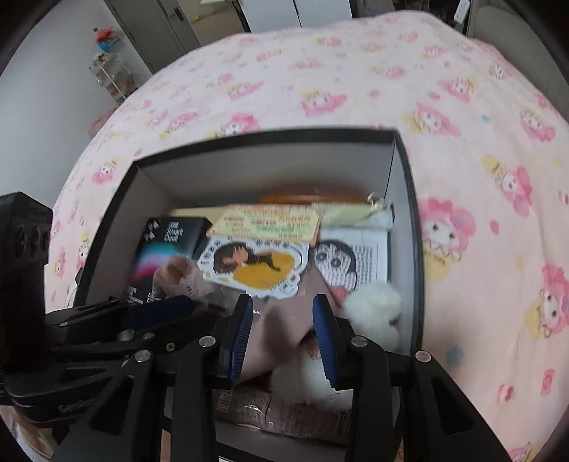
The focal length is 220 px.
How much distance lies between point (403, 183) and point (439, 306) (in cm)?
11.6

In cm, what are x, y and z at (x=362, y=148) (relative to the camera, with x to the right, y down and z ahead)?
(6.8, -7.9, 16.2)

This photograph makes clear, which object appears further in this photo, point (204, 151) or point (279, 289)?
point (204, 151)

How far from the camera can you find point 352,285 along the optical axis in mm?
163

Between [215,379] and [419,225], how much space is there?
0.122 meters

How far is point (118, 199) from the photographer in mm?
208

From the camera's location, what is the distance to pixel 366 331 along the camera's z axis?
11.8 cm

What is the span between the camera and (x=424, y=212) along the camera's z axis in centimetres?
19.4

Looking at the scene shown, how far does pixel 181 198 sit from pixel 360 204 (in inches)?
9.06

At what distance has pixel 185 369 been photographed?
0.200 feet

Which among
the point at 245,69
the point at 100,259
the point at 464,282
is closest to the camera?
the point at 464,282

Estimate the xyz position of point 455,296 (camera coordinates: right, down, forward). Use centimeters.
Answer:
(16.1, 4.9, 15.1)

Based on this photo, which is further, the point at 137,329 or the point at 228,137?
the point at 228,137

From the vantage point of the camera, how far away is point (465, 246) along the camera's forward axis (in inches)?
6.50

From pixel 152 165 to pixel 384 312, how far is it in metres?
0.283

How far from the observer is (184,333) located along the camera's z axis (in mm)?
112

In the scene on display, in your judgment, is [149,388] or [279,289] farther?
[279,289]

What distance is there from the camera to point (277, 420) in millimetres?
112

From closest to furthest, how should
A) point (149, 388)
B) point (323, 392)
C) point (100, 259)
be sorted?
point (149, 388) < point (323, 392) < point (100, 259)

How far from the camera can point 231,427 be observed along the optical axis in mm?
119

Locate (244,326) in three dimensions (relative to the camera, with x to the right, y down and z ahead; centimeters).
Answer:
(-1.7, 3.9, 9.7)

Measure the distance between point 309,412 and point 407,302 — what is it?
94 millimetres

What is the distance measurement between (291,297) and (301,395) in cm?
6.8
